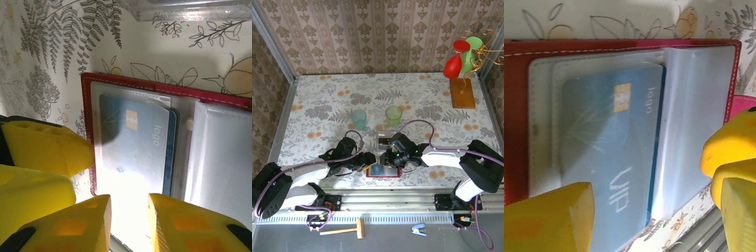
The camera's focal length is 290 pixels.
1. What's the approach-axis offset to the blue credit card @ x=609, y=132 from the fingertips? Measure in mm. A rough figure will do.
about 22 millimeters
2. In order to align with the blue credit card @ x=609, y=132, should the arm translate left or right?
left
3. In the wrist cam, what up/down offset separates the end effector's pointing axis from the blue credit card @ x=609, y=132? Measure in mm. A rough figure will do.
9 millimeters up
